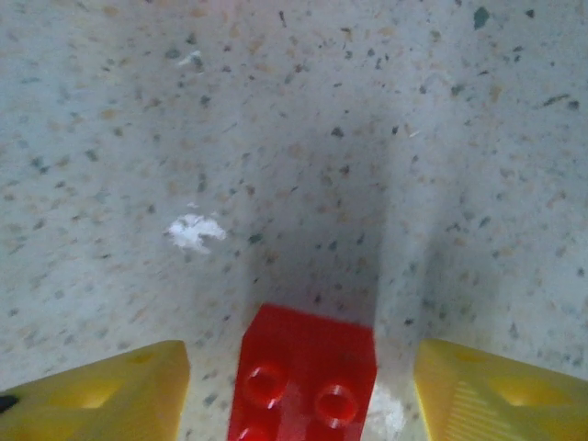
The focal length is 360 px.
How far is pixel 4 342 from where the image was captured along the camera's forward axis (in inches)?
4.71

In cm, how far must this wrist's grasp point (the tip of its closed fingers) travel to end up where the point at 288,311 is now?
1.2

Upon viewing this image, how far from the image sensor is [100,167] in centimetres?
10.1

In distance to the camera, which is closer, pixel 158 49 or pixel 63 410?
pixel 63 410

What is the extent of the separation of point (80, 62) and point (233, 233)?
0.205ft

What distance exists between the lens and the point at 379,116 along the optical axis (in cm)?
8.6

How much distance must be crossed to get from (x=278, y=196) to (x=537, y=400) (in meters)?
0.070

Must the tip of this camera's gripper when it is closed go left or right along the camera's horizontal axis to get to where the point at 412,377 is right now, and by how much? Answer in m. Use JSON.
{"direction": "right", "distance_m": 0.030}

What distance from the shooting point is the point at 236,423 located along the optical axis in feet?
0.277

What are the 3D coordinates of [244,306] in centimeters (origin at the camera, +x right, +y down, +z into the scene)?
(-1.4, 2.3, 10.2)

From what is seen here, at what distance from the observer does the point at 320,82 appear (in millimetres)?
87

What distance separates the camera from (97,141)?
3.93 inches

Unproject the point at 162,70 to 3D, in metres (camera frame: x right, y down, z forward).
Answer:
(-0.035, -0.040, 0.093)

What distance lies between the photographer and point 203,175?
3.80 inches

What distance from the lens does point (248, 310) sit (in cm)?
10.2

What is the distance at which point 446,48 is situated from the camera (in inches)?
3.20

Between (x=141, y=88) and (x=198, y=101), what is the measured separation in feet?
0.054

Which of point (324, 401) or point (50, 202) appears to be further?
point (50, 202)

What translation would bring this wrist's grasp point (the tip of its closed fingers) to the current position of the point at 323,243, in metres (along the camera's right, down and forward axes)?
(0.006, -0.030, 0.002)

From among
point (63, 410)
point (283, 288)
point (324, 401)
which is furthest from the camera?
point (283, 288)

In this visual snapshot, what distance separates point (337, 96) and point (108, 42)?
0.204 feet

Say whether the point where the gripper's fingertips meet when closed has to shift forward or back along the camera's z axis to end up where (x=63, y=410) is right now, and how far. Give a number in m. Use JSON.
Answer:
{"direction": "back", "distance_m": 0.034}

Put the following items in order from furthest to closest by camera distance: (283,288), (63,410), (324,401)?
(283,288) → (324,401) → (63,410)

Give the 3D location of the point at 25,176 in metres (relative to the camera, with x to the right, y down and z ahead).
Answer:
(-0.081, -0.014, 0.106)

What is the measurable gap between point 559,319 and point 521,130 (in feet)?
0.156
